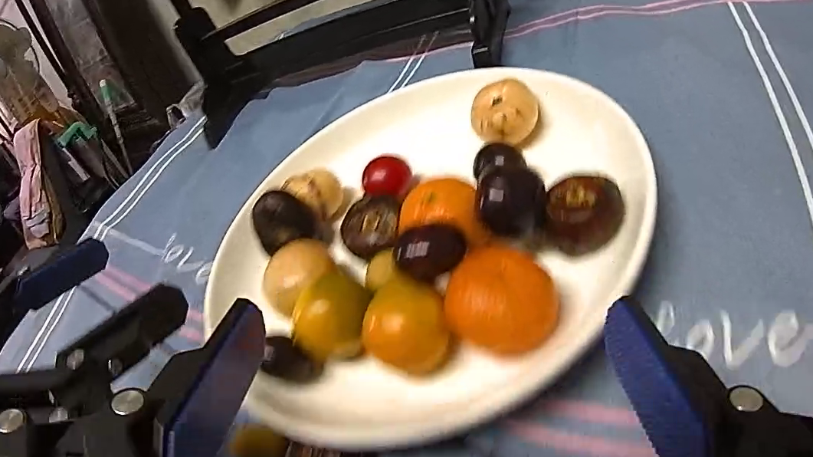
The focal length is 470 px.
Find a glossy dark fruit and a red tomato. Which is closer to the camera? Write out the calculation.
Glossy dark fruit: at (582, 205), depth: about 20.3 cm
Red tomato: at (387, 175), depth: about 27.9 cm
Comparison: 20.3 < 27.9
Answer: glossy dark fruit
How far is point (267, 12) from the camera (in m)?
0.465
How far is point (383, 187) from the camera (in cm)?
27.8
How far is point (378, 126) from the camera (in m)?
0.346
